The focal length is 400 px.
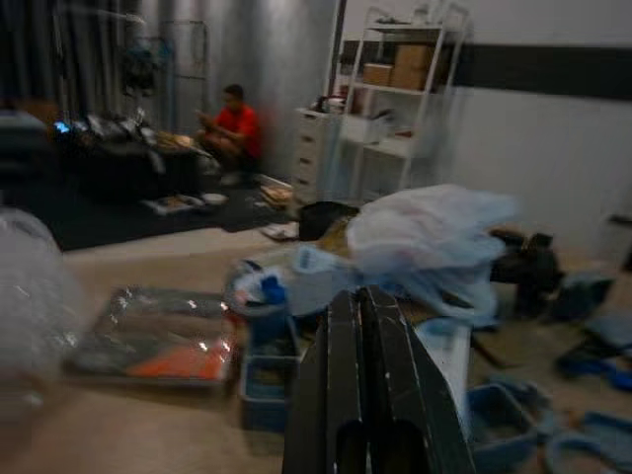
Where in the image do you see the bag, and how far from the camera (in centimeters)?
(434, 232), 43.1 centimeters

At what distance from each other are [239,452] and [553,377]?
311 millimetres

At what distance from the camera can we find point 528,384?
37.2 centimetres

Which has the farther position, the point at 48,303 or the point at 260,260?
the point at 260,260

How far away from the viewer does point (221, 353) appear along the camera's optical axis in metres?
0.341

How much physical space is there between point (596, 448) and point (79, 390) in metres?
0.395

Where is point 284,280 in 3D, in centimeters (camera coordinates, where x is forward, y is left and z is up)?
(43.3, 4.0, -4.1)

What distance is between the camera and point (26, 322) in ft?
0.991

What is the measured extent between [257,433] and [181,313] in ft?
0.470

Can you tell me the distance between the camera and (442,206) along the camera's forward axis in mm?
448

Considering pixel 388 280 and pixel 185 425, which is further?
pixel 388 280

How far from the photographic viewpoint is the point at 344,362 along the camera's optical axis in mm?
75

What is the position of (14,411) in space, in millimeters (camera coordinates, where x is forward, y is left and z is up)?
(268, 206, -112)

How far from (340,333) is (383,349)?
11 mm

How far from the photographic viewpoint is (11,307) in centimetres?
29.1

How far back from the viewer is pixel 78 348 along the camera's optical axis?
327mm

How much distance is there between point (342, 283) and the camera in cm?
43.5

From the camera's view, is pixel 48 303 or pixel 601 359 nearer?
pixel 48 303
